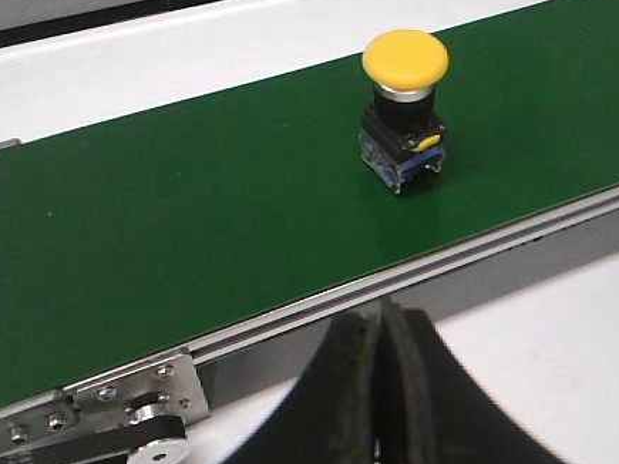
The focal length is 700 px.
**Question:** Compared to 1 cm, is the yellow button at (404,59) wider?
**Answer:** Yes.

